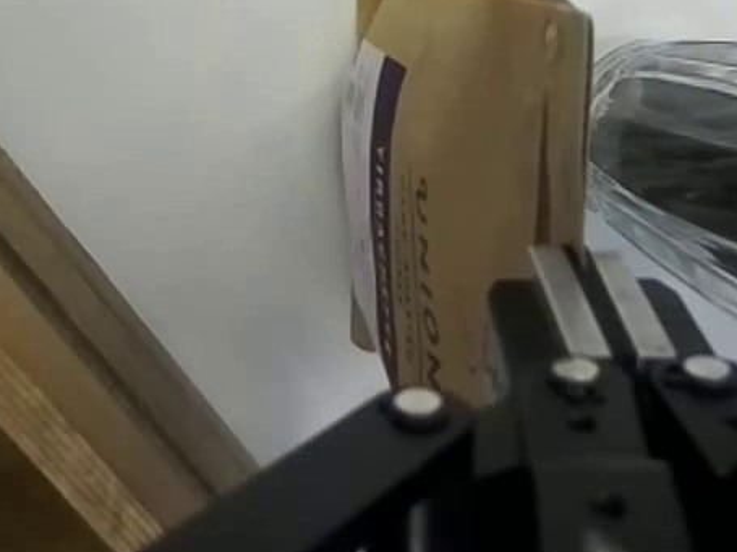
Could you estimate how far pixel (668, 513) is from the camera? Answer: 9.6 centimeters from the camera.
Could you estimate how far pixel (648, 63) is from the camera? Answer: 33.3 centimeters from the camera.
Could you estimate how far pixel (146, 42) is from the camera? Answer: 31.9 centimeters from the camera.
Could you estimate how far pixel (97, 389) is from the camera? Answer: 23.7 centimeters from the camera.
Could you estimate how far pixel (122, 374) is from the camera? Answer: 26.1 centimeters from the camera.
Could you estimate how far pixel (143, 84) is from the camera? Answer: 32.2 centimeters from the camera.
